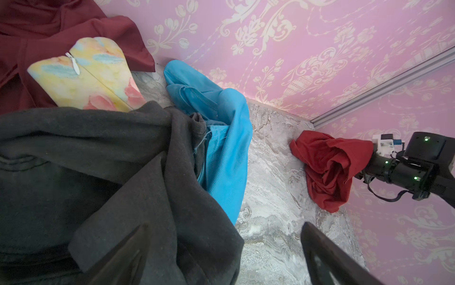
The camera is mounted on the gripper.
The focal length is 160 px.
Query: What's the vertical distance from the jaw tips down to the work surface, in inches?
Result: roughly 8.1 in
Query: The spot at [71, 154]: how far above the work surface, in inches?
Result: roughly 5.0 in
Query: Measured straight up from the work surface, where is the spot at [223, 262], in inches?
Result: roughly 6.4 in
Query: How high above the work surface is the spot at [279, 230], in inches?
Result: roughly 0.0 in
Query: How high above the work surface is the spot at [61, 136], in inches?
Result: roughly 5.2 in
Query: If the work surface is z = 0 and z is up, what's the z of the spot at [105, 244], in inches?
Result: roughly 4.5 in
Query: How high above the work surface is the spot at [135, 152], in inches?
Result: roughly 5.0 in
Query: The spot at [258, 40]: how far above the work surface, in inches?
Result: roughly 6.0 in
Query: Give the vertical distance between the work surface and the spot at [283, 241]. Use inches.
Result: roughly 0.0 in
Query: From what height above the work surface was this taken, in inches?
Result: roughly 11.6 in
